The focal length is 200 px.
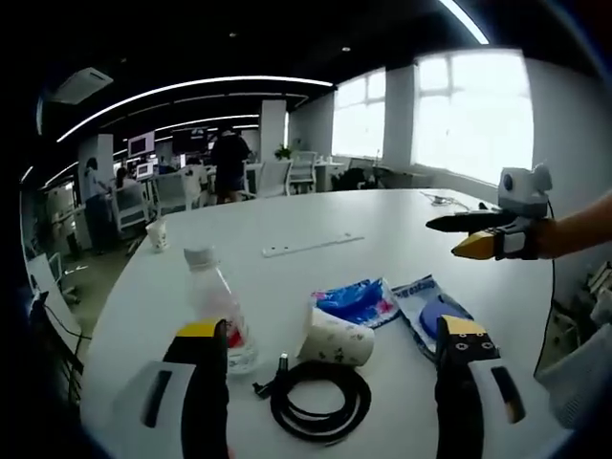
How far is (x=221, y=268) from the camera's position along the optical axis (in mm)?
428

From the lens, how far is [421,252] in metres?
0.521

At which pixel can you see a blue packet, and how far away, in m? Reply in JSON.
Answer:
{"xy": [359, 300], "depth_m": 0.317}

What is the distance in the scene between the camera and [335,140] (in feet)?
14.084

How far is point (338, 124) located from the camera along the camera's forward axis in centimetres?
404.1

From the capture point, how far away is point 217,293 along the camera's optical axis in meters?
0.159

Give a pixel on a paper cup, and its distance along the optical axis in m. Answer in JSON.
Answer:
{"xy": [335, 337], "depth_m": 0.203}

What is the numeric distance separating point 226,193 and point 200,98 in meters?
3.358

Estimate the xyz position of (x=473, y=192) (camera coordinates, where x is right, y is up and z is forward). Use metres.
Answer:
(1.755, 0.508, 1.878)

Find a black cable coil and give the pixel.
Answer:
[320,402]

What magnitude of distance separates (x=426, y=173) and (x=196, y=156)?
340.1cm

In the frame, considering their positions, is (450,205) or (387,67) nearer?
(450,205)

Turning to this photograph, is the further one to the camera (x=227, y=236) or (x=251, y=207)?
(x=251, y=207)

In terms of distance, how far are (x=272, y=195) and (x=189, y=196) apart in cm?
97.5

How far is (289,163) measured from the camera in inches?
84.04

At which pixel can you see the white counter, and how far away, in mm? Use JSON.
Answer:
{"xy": [287, 225], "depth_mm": 683}

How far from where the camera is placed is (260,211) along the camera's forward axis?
2.671 ft

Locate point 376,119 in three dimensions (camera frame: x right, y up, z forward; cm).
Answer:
(91.8, 208.4, 310.8)

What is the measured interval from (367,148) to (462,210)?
2919 mm

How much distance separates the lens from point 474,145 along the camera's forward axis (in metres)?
1.728

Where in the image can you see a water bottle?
[218,308]
